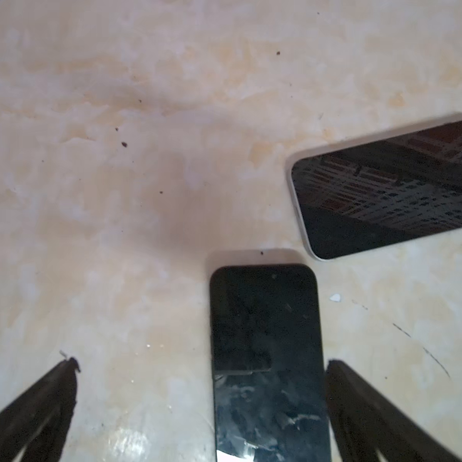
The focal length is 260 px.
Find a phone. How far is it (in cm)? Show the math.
Position in the image: (270, 420)
Edges: (212, 366), (323, 362)
Size in the image = sqrt((323 - 212)**2 + (366 - 362)**2) = 111 px
Actual size ~ 7.2 cm
Distance = focal length * actual size / size in the image = 260 * 7.2 / 111 = 16.9 cm
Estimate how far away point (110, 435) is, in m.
0.172
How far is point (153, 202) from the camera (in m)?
0.193
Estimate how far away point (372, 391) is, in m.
0.078
